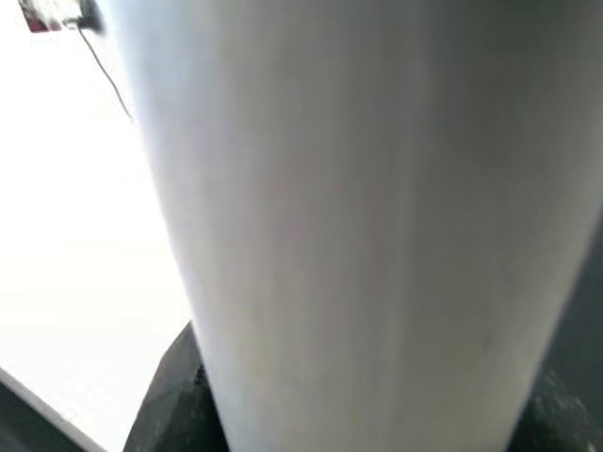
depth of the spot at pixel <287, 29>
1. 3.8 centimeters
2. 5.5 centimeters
1
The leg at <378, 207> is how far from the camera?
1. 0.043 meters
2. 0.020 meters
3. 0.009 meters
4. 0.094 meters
1
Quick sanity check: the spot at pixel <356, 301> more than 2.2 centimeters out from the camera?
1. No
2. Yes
2
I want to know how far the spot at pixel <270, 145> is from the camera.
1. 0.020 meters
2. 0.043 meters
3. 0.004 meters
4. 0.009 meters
2
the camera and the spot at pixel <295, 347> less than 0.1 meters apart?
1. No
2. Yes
2
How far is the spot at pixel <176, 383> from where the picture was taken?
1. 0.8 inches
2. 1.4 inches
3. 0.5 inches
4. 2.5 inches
4
